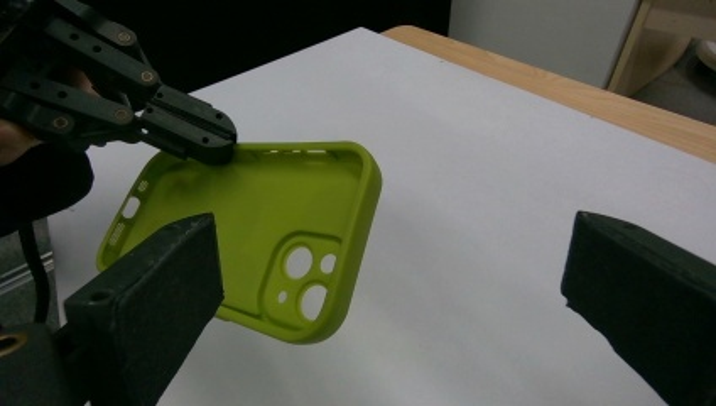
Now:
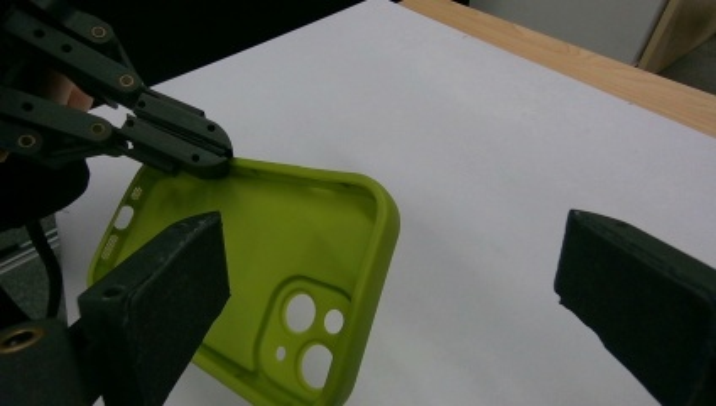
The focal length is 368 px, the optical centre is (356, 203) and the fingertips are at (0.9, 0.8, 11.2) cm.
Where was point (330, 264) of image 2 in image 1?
[323, 218]
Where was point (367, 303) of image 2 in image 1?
[354, 249]
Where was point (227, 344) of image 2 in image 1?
[235, 297]
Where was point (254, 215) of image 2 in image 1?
[256, 189]
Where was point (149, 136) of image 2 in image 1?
[166, 121]
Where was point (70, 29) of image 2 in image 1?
[100, 34]
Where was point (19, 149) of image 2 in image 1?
[54, 129]
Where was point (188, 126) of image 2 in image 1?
[199, 114]
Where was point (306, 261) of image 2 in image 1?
[303, 219]
